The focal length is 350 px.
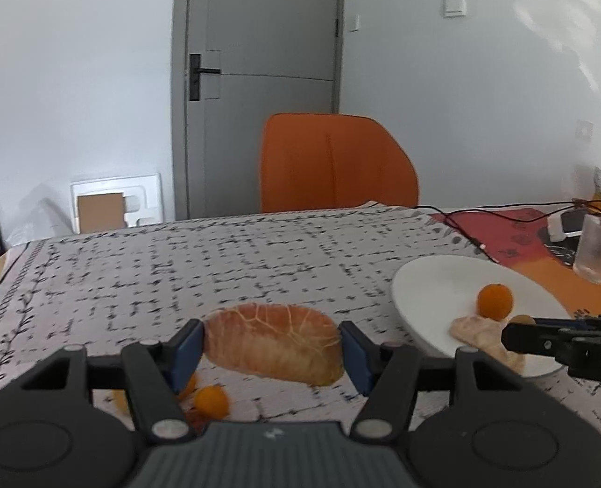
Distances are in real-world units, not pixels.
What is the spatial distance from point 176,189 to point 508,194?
145.6cm

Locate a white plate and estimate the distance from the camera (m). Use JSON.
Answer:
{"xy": [417, 289], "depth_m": 0.344}

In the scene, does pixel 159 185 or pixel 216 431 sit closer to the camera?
pixel 216 431

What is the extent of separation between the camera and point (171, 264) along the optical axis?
1.314 feet

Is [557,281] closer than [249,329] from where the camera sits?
No

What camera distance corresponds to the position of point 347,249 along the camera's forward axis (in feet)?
1.536

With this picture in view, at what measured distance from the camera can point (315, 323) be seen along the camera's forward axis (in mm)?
142

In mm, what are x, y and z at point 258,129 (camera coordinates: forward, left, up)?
(1692, 210, 581)

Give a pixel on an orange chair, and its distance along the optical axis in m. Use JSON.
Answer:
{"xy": [337, 163], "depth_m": 0.901}

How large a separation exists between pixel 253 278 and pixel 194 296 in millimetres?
72

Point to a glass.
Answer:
(597, 249)

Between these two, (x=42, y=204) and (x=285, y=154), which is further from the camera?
(x=42, y=204)

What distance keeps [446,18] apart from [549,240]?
0.885 meters

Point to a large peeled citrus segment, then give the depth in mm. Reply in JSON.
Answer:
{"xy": [272, 345], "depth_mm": 134}

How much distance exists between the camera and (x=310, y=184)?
834 mm

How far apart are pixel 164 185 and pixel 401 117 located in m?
1.162

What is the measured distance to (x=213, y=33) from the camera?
4.600ft

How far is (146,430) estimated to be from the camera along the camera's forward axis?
0.184 ft

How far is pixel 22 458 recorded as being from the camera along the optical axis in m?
0.037

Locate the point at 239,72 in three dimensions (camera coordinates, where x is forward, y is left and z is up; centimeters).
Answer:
(153.4, 28.7, 84.0)

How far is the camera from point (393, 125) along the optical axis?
4.631 ft

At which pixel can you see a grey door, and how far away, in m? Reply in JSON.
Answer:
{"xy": [258, 51], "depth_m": 1.521}
